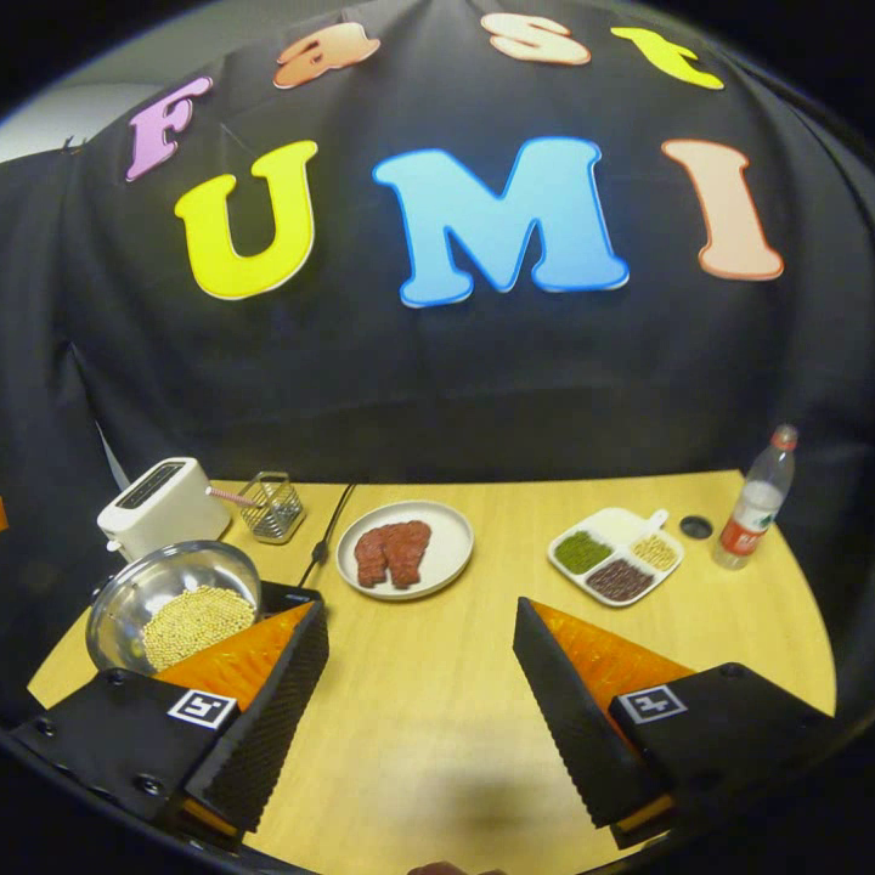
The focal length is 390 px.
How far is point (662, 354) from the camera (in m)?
0.53
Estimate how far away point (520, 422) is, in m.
0.64
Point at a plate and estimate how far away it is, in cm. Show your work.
Position in the image: (446, 557)
Edge pixels: (336, 550), (472, 550)
Span in pixels = 472 - 336 = 136 px
Actual span ≈ 19.9 cm
Distance = focal length × actual span / span in pixels = 390 × 19.9 / 136 = 57.1 cm
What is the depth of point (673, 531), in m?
0.48
